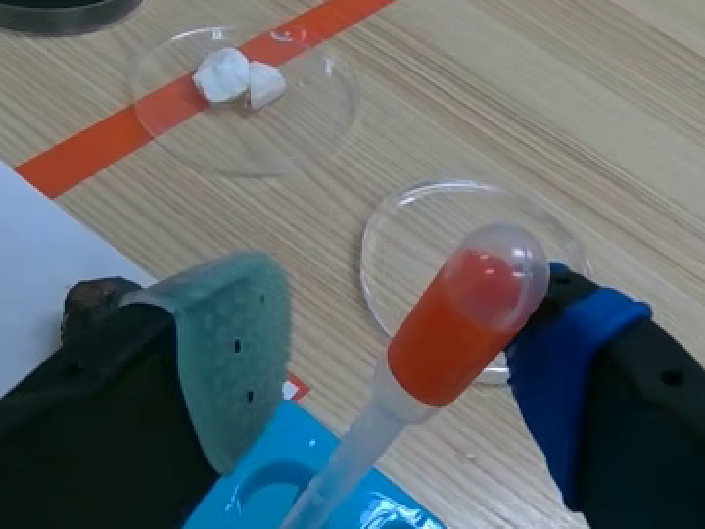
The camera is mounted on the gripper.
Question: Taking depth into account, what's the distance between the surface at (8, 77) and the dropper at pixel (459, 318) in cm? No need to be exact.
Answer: 28

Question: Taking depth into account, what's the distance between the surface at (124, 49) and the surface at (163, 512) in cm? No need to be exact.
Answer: 28

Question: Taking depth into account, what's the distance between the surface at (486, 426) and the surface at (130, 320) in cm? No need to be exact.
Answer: 18

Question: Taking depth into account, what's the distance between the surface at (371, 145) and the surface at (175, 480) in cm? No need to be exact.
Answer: 24

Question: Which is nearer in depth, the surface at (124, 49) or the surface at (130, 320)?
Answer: surface at (130, 320)

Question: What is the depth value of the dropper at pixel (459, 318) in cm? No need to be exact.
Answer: 9

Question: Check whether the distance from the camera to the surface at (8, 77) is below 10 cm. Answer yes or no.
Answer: No

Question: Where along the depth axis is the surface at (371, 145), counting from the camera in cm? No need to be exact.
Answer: 32

